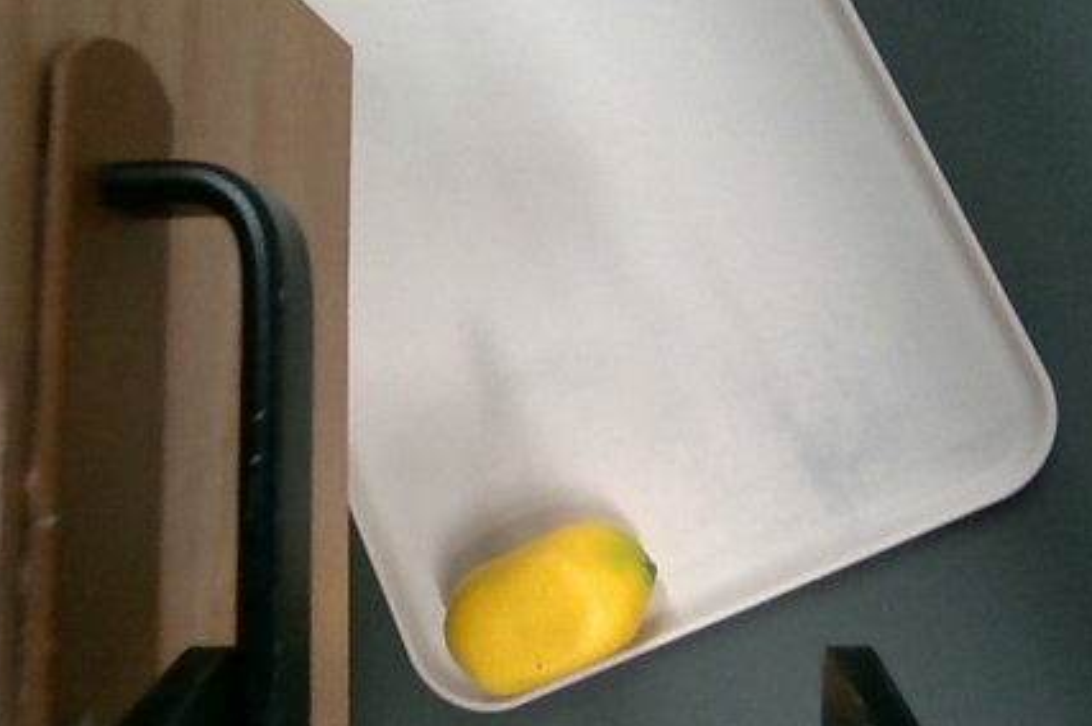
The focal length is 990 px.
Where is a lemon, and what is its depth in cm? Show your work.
Pixel: (558, 604)
Opposite edges: (453, 654), (651, 560)
Apparent size = √((651 - 453)² + (654 - 560)²) = 219 px
Real size ≈ 8.1 cm
Distance from the camera = focal length · real size / apparent size = 990 · 8.1 / 219 = 36.6 cm
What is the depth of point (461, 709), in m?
0.40
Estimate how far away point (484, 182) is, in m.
0.41
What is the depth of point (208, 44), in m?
0.19
